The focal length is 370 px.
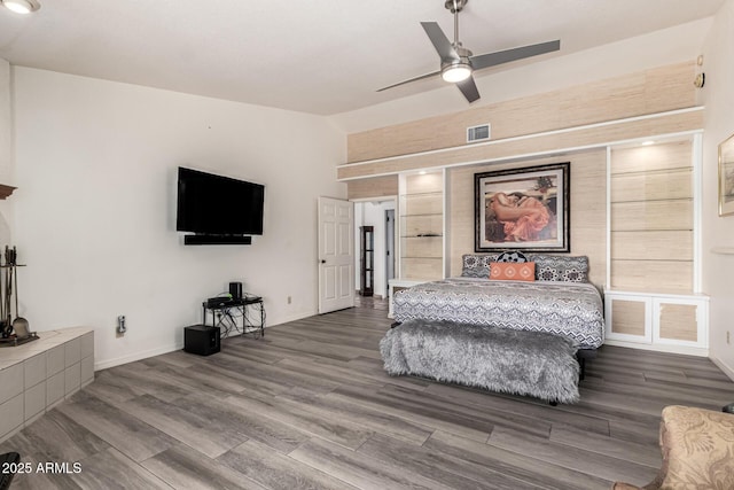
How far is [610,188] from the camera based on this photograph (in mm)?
4746

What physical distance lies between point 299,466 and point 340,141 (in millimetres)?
5863

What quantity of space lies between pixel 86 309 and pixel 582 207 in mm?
6073

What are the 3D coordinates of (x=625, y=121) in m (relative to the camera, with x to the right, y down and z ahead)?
(3.15, -1.51, 4.47)

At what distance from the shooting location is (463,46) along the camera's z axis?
3.88m

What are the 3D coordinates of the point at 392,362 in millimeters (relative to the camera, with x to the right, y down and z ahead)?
(244, 1105, 3463)

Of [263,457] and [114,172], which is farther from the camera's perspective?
[114,172]

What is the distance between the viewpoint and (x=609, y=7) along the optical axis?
3305 millimetres

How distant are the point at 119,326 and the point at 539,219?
216 inches

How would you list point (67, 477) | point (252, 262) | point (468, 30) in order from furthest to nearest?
point (252, 262) > point (468, 30) > point (67, 477)

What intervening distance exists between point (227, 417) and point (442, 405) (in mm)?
1630

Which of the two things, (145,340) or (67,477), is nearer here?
(67,477)

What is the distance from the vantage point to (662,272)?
457cm

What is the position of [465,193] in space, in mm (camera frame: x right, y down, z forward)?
(1596, -840, 5969)

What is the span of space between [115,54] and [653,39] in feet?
18.2

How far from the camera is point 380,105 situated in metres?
5.94

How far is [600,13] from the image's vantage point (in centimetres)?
339

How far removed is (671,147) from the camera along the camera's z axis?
4.52 metres

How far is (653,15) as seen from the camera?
351 centimetres

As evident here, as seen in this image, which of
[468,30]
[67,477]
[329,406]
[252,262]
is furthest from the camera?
[252,262]

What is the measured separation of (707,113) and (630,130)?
0.69 metres

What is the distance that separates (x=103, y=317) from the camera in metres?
3.85

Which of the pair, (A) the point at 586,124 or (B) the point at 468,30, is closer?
(B) the point at 468,30
